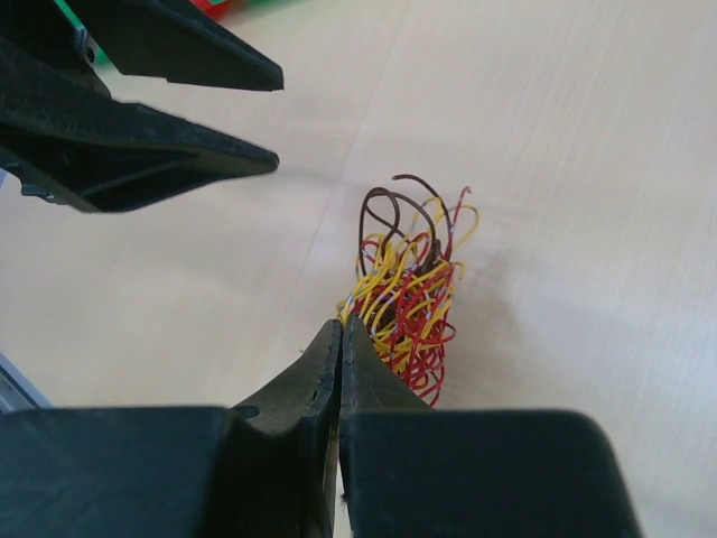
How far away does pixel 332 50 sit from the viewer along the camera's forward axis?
1.121 ft

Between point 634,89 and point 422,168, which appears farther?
point 422,168

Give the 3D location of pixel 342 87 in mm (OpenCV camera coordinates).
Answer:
(-14, -137, 327)

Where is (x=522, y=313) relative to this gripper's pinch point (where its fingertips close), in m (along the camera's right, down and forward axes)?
(0.090, 0.002, 0.082)

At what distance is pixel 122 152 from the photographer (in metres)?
0.177

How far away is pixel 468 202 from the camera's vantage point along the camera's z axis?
25.9 centimetres

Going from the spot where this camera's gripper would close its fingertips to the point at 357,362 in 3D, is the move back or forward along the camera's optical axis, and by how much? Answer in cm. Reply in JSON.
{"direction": "back", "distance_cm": 4.7}

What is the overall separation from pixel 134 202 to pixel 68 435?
189mm

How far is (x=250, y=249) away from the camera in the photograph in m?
0.331

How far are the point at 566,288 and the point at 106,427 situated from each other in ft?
0.746

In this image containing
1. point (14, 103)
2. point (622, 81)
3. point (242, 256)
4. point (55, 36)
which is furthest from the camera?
point (242, 256)

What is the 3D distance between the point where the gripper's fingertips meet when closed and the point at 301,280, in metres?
0.158

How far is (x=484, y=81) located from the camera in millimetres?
274

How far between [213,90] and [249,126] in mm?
71

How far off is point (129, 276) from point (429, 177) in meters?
0.281

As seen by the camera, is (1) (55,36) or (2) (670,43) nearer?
(1) (55,36)

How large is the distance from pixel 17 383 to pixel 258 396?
48.2 centimetres

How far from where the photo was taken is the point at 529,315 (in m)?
0.229

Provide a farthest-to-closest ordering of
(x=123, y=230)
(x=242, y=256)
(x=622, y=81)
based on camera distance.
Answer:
(x=123, y=230), (x=242, y=256), (x=622, y=81)

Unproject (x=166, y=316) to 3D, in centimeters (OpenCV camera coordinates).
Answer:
(-15.7, 3.6, 35.6)

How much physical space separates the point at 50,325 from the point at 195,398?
21.8 centimetres

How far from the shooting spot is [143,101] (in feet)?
1.479

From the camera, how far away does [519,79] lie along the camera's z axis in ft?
0.864

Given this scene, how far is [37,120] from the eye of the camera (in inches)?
5.07

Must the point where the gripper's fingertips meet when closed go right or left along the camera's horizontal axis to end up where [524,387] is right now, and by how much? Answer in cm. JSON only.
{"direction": "right", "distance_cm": 8.8}

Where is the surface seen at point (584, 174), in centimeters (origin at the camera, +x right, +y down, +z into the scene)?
(11.8, -5.2, 23.3)

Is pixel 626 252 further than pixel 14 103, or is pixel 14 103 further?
pixel 626 252
